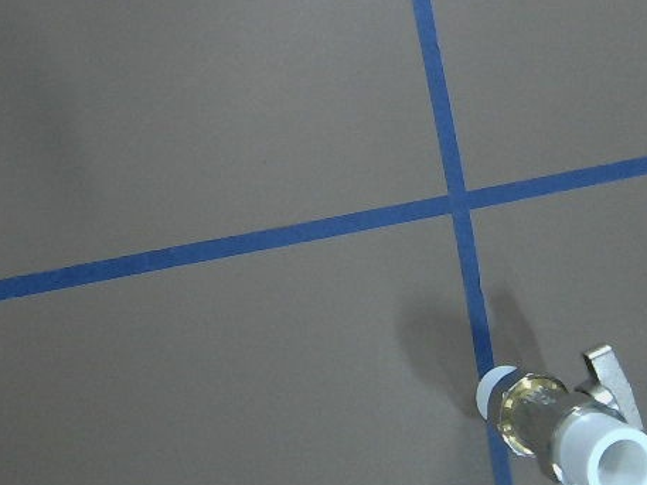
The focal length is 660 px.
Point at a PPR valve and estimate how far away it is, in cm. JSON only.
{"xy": [588, 443], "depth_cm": 26.7}
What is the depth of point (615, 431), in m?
0.265
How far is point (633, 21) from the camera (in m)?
0.364
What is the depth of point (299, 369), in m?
0.342
